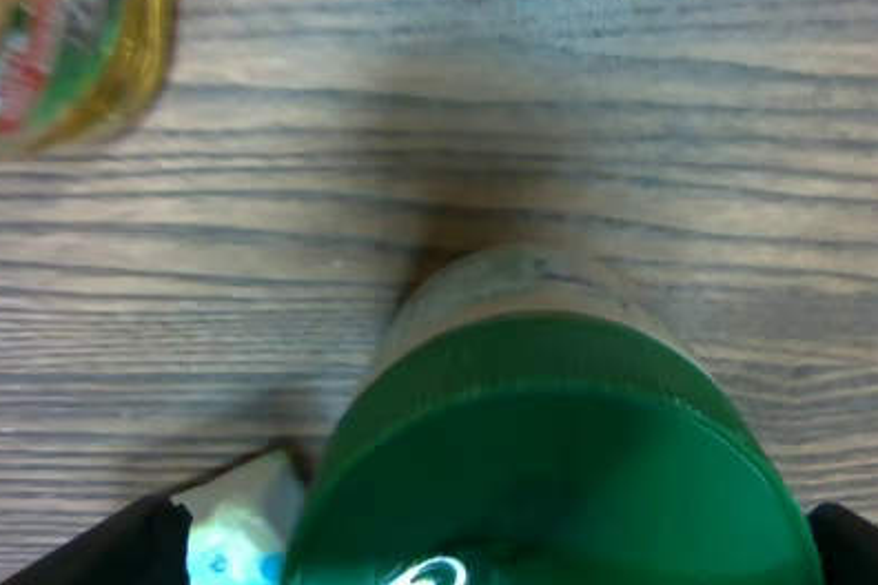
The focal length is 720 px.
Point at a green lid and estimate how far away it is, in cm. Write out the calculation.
Pixel: (553, 528)
Opposite edges: (312, 495), (787, 492)
Apparent size = √((787 − 312)² + (495 − 492)²) = 475 px
True size ≈ 5.1 cm
Depth = focal length × true size ÷ apparent size = 720 × 5.1 ÷ 475 = 7.7 cm
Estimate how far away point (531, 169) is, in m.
0.156
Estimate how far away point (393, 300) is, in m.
0.162
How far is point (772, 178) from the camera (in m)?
0.158
